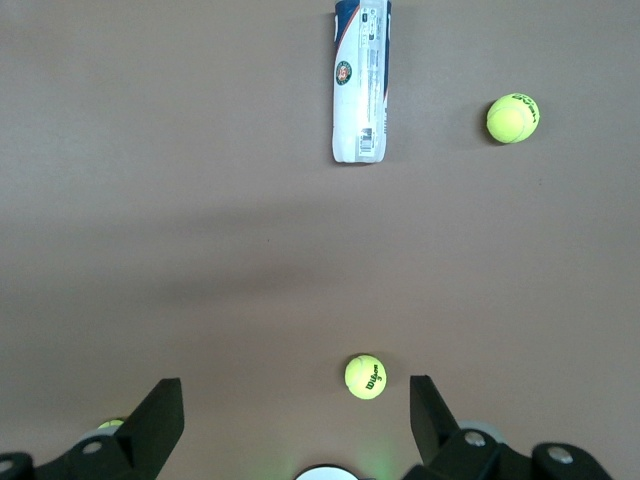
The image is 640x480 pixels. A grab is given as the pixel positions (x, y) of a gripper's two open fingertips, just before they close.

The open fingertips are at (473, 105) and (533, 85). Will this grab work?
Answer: No

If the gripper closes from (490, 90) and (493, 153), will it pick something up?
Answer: No

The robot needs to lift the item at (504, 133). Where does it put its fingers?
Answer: [[507, 87], [510, 150]]

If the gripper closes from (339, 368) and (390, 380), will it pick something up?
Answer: Yes

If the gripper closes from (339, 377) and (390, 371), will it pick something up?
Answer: Yes

